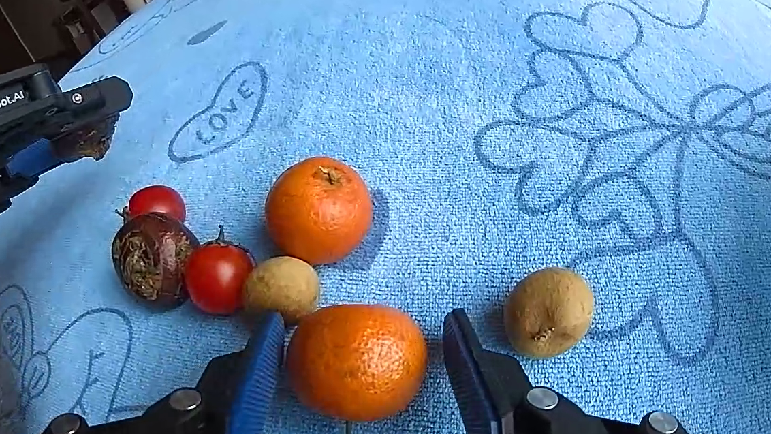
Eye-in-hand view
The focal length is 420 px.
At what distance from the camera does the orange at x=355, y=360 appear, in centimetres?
9.9 centimetres
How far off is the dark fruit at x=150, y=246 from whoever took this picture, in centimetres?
15.1 centimetres
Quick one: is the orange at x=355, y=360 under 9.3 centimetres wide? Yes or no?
yes
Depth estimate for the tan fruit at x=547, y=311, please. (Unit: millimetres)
104 millimetres
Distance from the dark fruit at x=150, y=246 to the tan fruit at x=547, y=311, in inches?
5.6 inches
